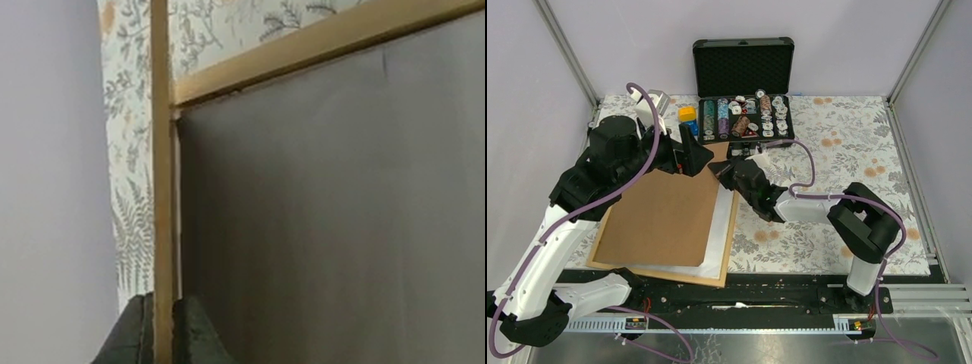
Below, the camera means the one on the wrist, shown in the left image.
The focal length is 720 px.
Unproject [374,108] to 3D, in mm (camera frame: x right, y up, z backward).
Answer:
(56, 31, -316)

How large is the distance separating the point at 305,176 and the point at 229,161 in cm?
7.5

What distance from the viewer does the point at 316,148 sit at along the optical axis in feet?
1.159

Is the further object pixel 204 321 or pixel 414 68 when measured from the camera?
pixel 414 68

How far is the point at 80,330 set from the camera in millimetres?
644

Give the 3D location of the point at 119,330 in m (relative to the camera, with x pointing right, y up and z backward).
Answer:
(-0.020, -0.025, -0.117)

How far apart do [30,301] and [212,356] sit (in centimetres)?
56.0

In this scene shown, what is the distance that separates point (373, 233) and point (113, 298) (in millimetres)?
401

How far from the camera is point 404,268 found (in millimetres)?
299

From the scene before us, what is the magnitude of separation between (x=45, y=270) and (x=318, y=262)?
14.27 inches

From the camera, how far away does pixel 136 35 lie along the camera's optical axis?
1.849 feet

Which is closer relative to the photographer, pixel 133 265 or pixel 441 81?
pixel 441 81

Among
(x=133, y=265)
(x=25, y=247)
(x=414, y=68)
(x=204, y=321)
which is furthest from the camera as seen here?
(x=25, y=247)

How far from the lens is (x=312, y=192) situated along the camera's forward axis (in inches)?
14.05

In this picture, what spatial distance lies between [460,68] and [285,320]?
6.41 inches

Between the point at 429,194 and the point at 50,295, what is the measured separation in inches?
17.30

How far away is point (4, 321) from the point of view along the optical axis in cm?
61.2

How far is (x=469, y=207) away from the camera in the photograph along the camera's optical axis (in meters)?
0.271

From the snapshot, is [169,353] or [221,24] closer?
[169,353]

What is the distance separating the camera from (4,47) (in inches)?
25.89

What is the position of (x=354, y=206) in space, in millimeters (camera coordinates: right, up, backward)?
(50, -11, -328)

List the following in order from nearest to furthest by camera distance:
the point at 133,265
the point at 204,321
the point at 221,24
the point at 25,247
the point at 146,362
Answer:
the point at 146,362 → the point at 204,321 → the point at 221,24 → the point at 133,265 → the point at 25,247

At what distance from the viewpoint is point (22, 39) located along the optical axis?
2.190 ft
